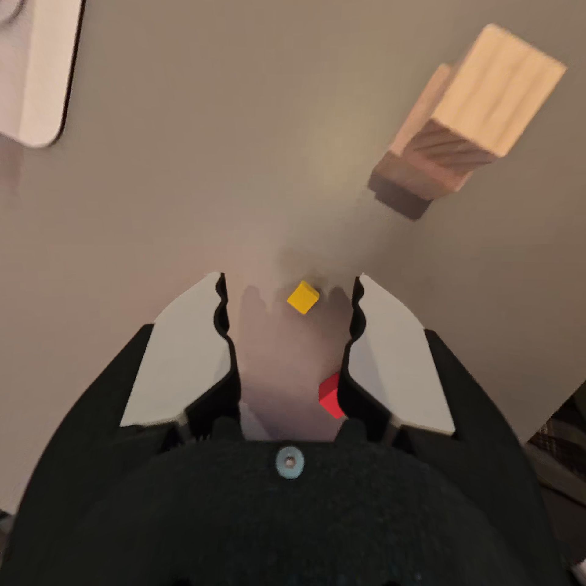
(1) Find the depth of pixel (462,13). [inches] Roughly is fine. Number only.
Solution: 7
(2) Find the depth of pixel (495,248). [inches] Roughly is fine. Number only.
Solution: 8
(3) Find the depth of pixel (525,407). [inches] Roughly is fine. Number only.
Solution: 9
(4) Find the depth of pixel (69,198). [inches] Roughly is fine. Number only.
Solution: 9
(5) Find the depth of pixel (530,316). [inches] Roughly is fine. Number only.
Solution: 8
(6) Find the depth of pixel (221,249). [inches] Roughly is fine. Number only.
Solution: 9
